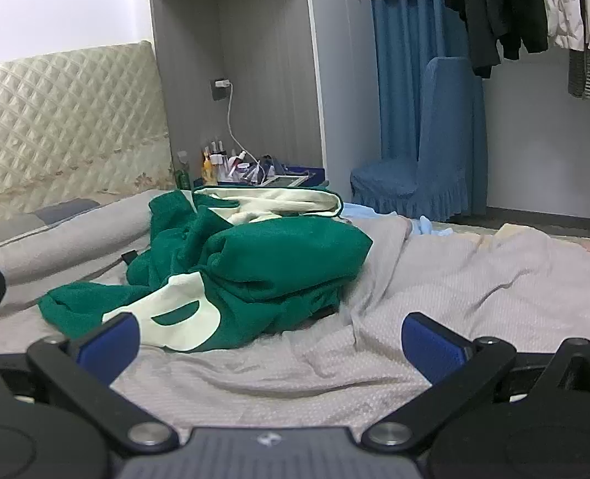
Input: Distance of the spot at pixel (338, 417) from the lens? A rough figure will do. Reply in plain English.
Output: Roughly 39 centimeters.
Input: Quick one: depth of the spot at pixel (447, 77)? A rough figure will do. Reply in plain English.
Output: 148 centimeters, roughly.
Input: I'd like the distance from the camera to the spot at pixel (15, 306). A rough figure will do. Reply in plain English.
Output: Maybe 63 centimeters.
Input: What is the Euclidean distance between the spot at pixel (447, 77) and the spot at pixel (290, 265)? A rough figure will do. Reply in plain English.
Output: roughly 131 centimeters
